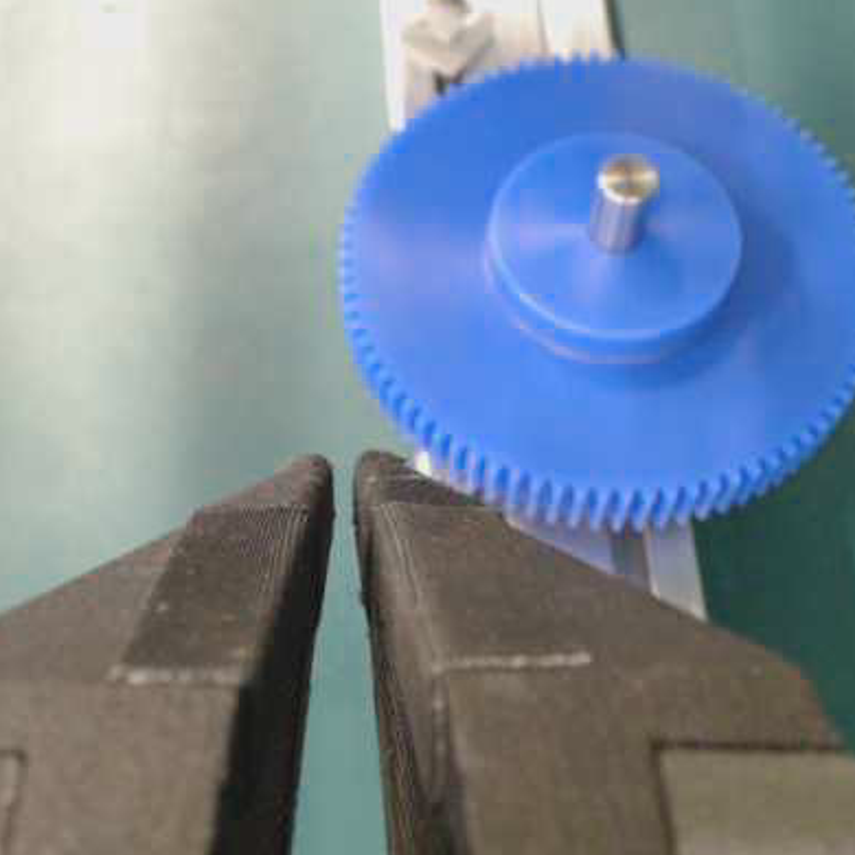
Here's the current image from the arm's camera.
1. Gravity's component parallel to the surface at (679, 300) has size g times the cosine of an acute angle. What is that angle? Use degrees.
88°
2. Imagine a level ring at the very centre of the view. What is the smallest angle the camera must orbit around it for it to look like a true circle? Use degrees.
29°
